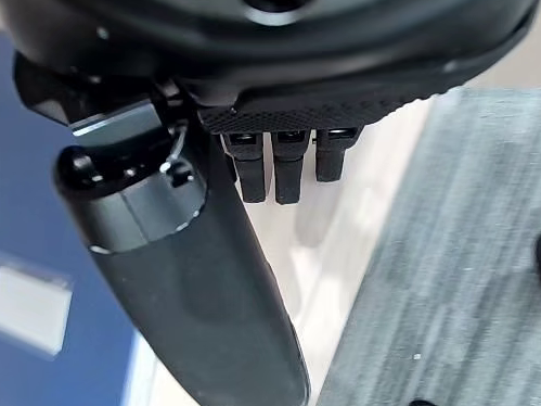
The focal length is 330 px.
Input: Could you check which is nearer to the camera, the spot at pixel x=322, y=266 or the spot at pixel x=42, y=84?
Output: The spot at pixel x=42, y=84 is the nearer one.
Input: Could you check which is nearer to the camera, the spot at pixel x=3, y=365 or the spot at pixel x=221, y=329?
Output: The spot at pixel x=221, y=329 is the nearer one.
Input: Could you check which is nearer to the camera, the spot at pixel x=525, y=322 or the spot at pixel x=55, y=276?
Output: The spot at pixel x=55, y=276 is the nearer one.
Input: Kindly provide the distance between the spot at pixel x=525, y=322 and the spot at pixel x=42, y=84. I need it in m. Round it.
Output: Best guess: 0.79m.
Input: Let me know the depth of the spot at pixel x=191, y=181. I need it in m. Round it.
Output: The spot at pixel x=191, y=181 sits about 0.06m away.
